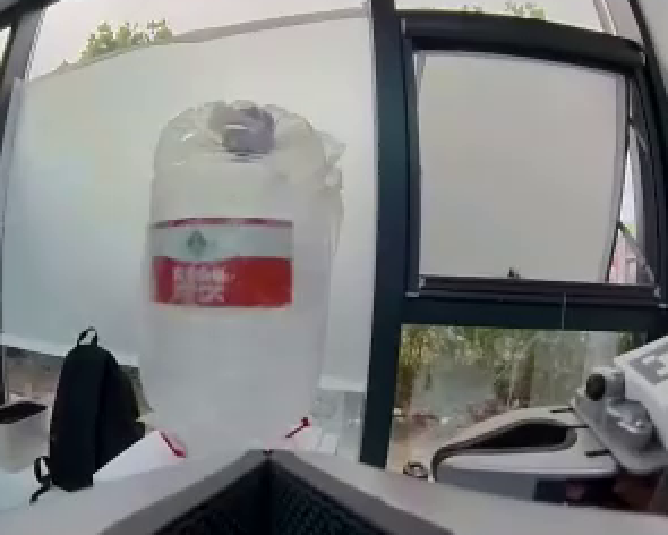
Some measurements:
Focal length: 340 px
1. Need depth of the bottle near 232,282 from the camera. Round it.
0.36 m
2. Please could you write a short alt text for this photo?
A large clear bottle and a black backpack by dark-framed windows.
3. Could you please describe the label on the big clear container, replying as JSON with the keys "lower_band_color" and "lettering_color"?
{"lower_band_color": "red", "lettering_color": "white"}
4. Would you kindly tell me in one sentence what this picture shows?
A large clear plastic bottle with a red and white label stands in front of dark-framed windows, with a black backpack to its left and pale grey equipment to its right.
